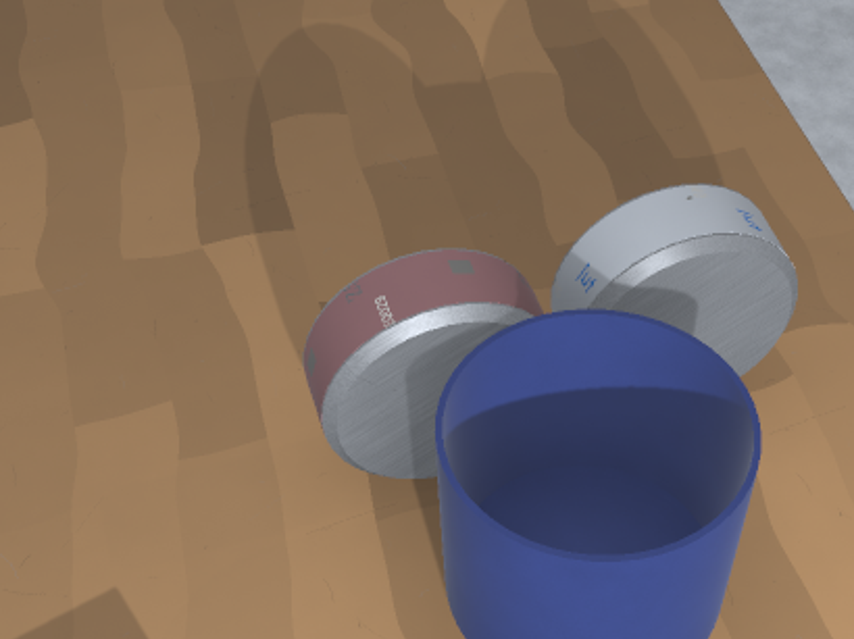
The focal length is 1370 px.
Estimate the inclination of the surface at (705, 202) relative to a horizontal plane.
Around 11°
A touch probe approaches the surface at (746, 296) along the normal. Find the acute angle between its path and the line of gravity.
Around 90°
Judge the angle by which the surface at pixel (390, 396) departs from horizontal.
Around 90°
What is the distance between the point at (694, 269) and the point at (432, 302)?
Around 3.6 inches
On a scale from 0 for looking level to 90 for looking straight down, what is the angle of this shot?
Around 46°
